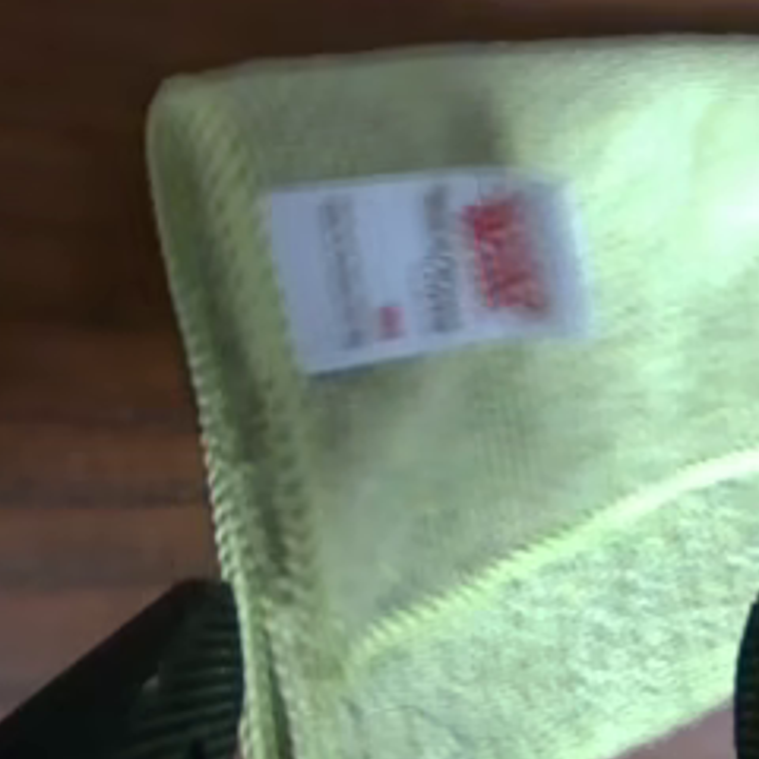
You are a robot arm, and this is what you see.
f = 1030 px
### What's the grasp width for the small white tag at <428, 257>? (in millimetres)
I'd put it at 22 millimetres.

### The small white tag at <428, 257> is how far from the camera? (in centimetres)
Roughly 12.7 centimetres.

